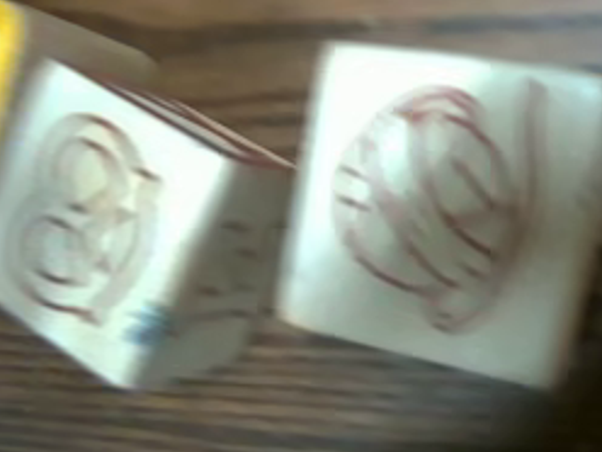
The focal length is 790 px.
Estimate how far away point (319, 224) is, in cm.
8.3
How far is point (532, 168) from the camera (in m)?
0.07
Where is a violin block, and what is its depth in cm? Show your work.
Pixel: (457, 144)
Edge pixels: (299, 184), (598, 236)
Size in pixels = √((598 − 299)² + (236 − 184)²) = 303 px
True size ≈ 3.0 cm
Distance from the camera = focal length × true size ÷ size in pixels = 790 × 3.0 ÷ 303 = 7.8 cm
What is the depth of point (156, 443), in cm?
12.6
